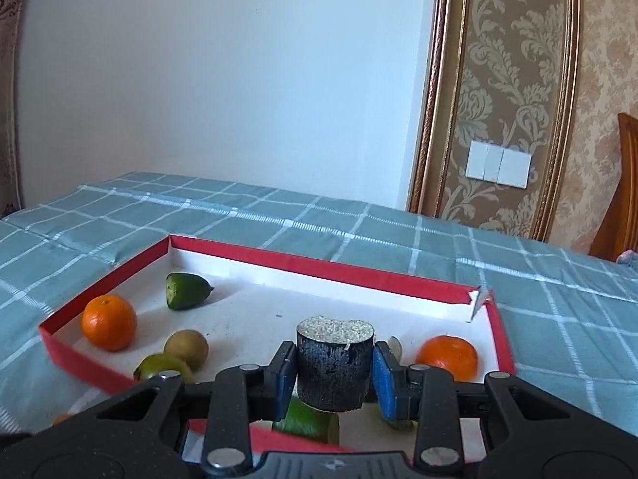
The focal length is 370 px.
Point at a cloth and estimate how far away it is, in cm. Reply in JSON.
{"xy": [587, 324], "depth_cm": 34.0}
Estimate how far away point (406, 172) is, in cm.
85.3
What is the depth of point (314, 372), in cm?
12.3
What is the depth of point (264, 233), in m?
0.474
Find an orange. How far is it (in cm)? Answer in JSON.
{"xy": [108, 322], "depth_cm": 21.6}
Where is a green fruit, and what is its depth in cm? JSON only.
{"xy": [187, 289], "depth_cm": 28.5}
